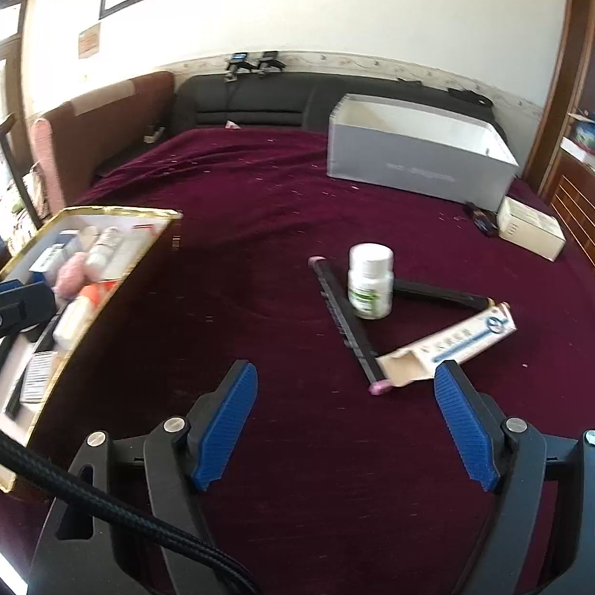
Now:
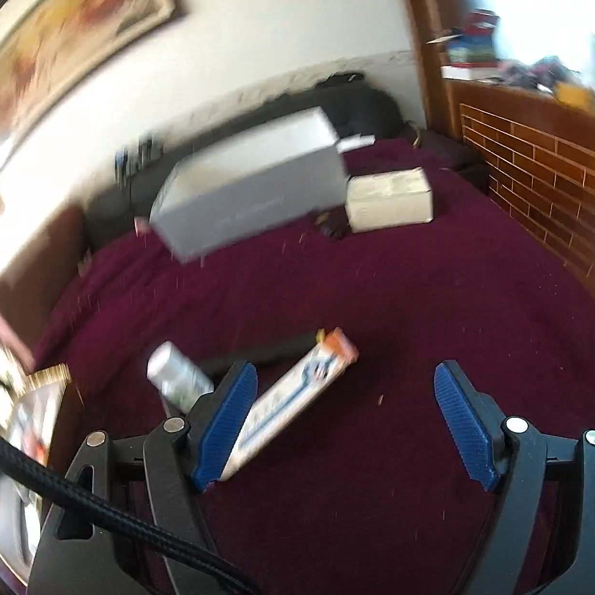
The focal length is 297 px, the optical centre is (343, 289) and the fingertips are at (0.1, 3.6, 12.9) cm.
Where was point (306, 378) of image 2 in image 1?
[489, 326]
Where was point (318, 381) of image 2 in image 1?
[497, 332]
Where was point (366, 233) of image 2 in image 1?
[509, 244]
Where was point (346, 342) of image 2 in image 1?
[510, 316]
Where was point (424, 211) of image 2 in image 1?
[552, 252]
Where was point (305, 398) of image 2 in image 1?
[489, 340]
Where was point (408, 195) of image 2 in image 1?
[550, 235]
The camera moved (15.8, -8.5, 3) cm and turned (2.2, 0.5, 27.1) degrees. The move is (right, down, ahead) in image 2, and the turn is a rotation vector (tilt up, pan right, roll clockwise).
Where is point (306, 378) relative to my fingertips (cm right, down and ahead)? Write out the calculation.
In image 1: (489, 326)
Lens distortion: too large to triangulate
Depth ~ 21.0 cm
Right of the camera ~ -2.7 cm
Down from the camera ~ 6.5 cm
Offset = (right, down, depth) - fingertips = (-2.7, 6.5, 21.0) - (0.1, 3.6, 12.9) = (-2.8, 2.9, 8.1) cm
Between the fingers? no
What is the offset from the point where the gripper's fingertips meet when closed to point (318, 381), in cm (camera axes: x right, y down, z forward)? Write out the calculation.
In image 1: (497, 332)
Lens distortion: too large to triangulate
Depth ~ 20.6 cm
Right of the camera ~ -1.8 cm
Down from the camera ~ 6.6 cm
Offset = (right, down, depth) - fingertips = (-1.8, 6.6, 20.6) - (0.1, 3.6, 12.9) = (-1.9, 3.0, 7.7) cm
Between the fingers? no
